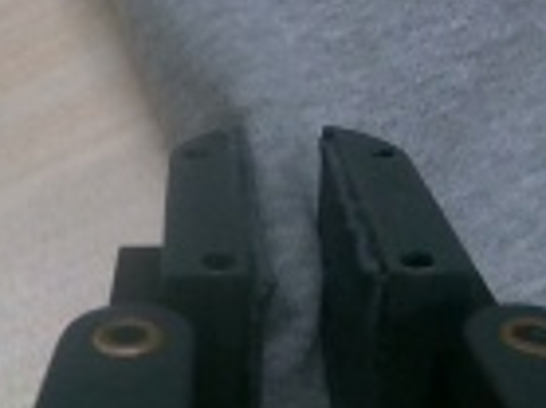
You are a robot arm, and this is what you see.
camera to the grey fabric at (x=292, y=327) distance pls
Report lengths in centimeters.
Roughly 9.3 centimeters from the viewpoint.
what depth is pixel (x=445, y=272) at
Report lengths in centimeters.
The camera is 7.6 centimeters from pixel (x=445, y=272).
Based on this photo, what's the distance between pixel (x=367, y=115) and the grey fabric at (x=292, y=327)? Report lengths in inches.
Best guess: 1.2 inches.
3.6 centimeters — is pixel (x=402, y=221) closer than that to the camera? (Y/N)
N
